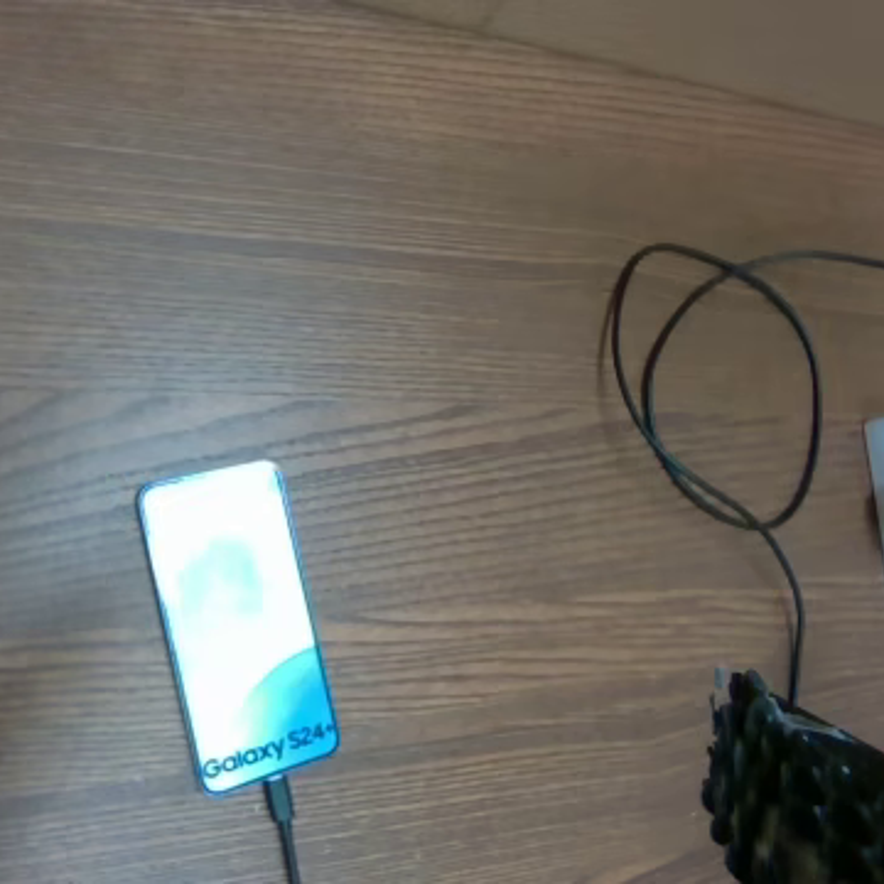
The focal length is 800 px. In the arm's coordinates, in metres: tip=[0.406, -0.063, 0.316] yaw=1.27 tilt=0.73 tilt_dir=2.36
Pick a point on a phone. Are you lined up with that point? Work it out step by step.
Phone: pixel (212, 514)
Spot straight below the gripper: (83, 617)
Error right in the picture ~ 0.059 m
Error up in the picture ~ 0.052 m
Picture right, in the arm's axes = (cos(yaw), sin(yaw)) = (cos(1.27), sin(1.27)) = (0.296, 0.955)
Picture up, in the arm's axes = (-sin(yaw), cos(yaw)) = (-0.955, 0.296)
Move = error right * picture right + error up * picture up = 0.059 * (0.296, 0.955) + 0.052 * (-0.955, 0.296) = (-0.032, 0.072) m
Goal = tip + move = (0.406, -0.063) + (-0.032, 0.072) = (0.374, 0.009) m
Length of the move = sqrt((-0.032)**2 + 0.072**2) = 0.079 m
Lined up (within 0.02 m)? 0.079 >= 0.02, so no
